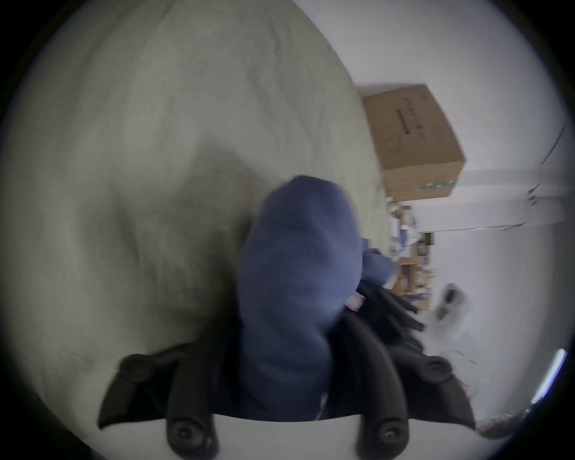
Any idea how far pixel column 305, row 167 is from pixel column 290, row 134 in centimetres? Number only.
3.3
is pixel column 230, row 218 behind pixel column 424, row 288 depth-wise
no
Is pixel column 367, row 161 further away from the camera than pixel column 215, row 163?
yes
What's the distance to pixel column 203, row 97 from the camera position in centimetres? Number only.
7.1
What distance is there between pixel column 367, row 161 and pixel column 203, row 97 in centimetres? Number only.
48.8
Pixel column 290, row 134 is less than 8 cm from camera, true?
no
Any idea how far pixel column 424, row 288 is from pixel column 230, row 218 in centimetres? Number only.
282.7
